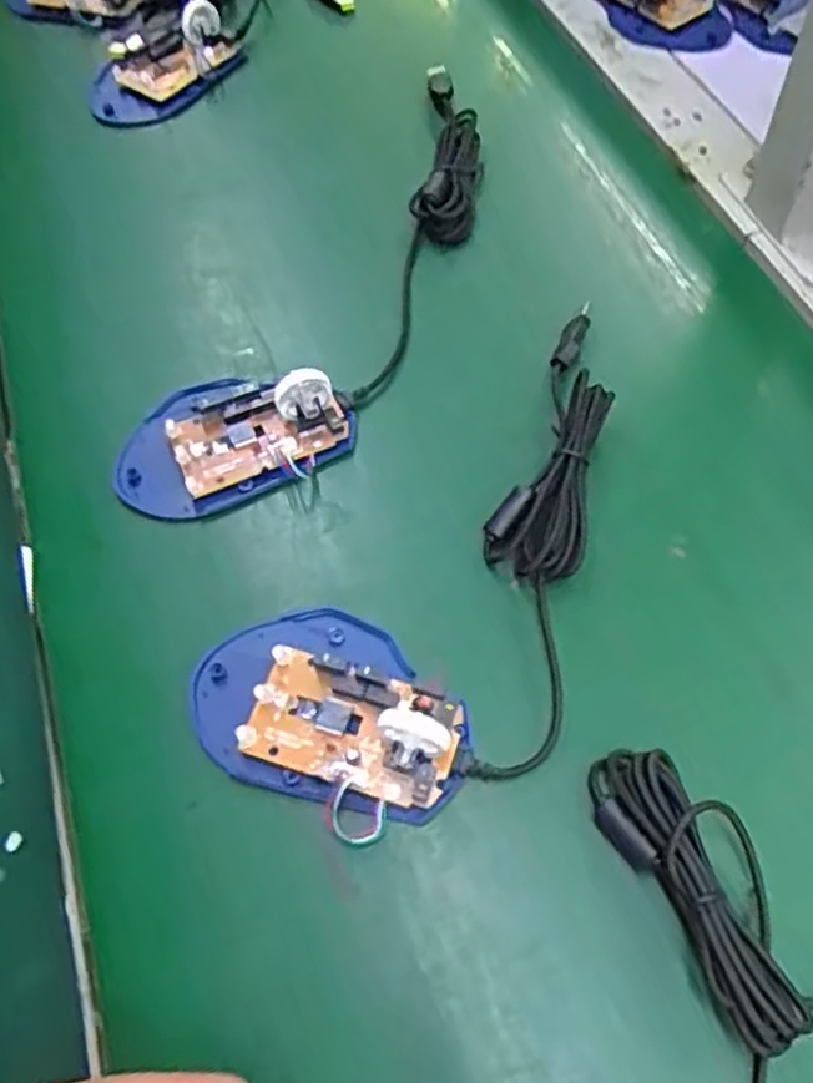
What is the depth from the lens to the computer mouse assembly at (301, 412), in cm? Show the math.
Edge pixels: (476, 117), (145, 518)
Actual size parallel to the image plane ≈ 27.5 cm
Apparent size = √((476 − 145)² + (518 − 117)²) = 520 px
Focal length ≈ 850 px
Distance = focal length × actual size / apparent size = 850 × 27.5 / 520 = 45.0 cm
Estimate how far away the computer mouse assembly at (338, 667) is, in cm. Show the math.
Edge pixels: (215, 763), (614, 395)
Actual size parallel to the image plane ≈ 22.5 cm
Apparent size = √((614 − 215)² + (763 − 395)²) = 543 px
Distance = focal length × actual size / apparent size = 850 × 22.5 / 543 = 35.2 cm
